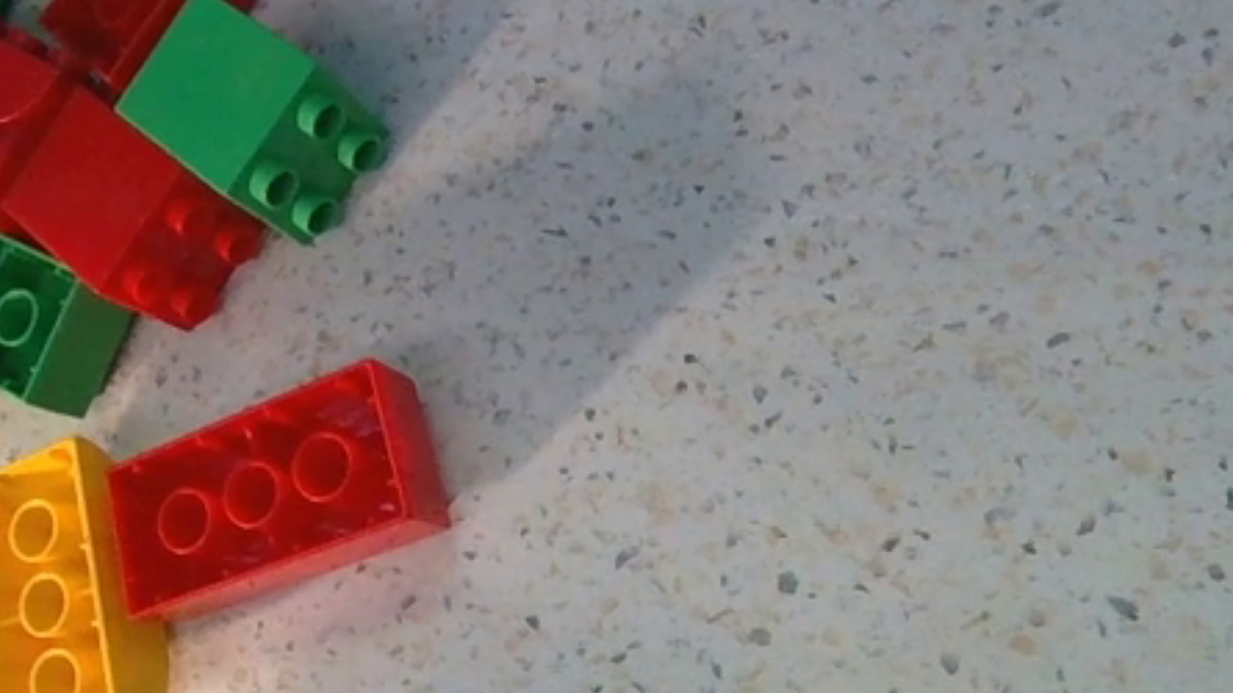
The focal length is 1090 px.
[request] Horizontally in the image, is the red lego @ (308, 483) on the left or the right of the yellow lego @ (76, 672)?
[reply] right
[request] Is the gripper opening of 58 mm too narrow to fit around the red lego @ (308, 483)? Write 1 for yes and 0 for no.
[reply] 0
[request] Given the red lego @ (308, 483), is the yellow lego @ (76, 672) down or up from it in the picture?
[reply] down
